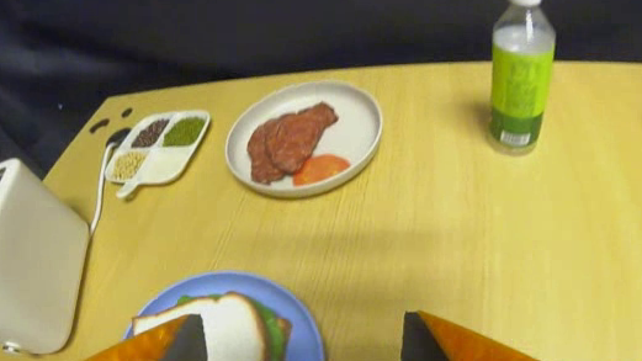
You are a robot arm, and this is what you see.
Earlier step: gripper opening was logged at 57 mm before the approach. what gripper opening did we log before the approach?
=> The logged gripper opening was 57 mm.
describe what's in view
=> A wooden table holds a plate of meat with an orange-red slice, a sandwich on a blue plate, a divided dish of beans or grains, a bottle with a green label, and a white appliance at the left edge.
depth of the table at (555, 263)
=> Roughly 12.6 in.
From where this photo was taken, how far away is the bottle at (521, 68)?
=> Roughly 12.7 in.
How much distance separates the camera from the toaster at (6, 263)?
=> Roughly 12.0 in.
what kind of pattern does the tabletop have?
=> light wood grain
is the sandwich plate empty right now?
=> no, there's a sandwich on it
